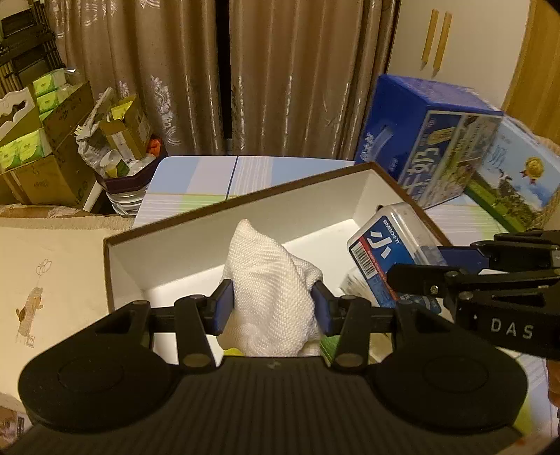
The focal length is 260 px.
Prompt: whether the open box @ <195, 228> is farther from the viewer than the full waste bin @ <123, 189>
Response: nope

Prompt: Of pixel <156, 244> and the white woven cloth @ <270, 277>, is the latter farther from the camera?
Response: nope

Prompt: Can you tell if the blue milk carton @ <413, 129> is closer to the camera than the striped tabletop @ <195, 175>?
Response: yep

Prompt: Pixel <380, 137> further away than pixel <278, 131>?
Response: nope

